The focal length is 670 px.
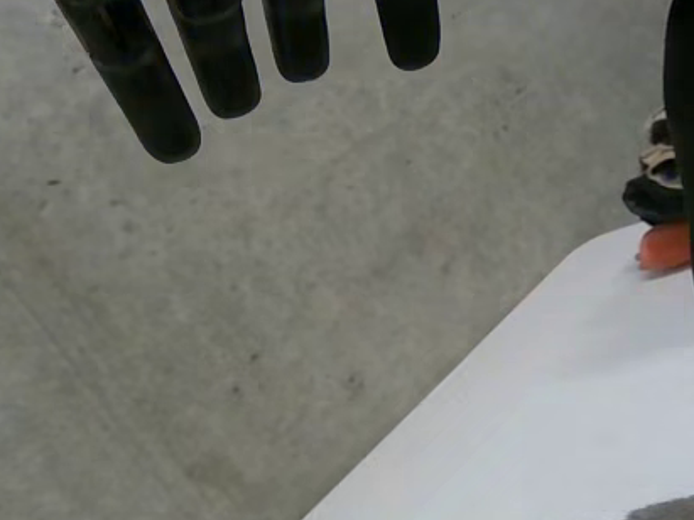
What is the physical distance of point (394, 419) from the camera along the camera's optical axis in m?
0.784

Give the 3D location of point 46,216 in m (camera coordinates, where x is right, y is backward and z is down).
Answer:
(-0.287, -0.668, -0.041)

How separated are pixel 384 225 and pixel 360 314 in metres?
0.120

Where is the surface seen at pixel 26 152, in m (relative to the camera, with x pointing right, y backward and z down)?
(-0.307, -0.673, -0.103)

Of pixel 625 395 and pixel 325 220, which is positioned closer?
pixel 625 395

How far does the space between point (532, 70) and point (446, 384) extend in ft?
1.737

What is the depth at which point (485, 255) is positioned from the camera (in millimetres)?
899

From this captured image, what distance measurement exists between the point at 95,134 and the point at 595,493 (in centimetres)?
58.1

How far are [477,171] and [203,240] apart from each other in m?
0.401

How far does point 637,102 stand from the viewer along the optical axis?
44.33 inches

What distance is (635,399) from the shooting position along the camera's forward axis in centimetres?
48.3

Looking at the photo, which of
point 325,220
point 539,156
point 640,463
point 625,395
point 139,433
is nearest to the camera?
point 640,463

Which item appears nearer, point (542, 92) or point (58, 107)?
point (58, 107)

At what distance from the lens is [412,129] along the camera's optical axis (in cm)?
88.9

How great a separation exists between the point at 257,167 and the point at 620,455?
0.509 meters

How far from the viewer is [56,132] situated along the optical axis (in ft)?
2.263

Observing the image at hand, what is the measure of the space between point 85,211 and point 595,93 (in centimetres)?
81.2

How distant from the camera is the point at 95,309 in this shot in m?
0.669

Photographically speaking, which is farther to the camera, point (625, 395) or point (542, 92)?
point (542, 92)

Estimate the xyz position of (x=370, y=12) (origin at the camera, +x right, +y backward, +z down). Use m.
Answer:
(0.033, -0.899, -0.333)

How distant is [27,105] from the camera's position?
684mm

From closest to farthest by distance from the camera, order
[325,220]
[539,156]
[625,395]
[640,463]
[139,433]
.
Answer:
[640,463] → [625,395] → [139,433] → [325,220] → [539,156]

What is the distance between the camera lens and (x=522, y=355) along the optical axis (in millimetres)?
719
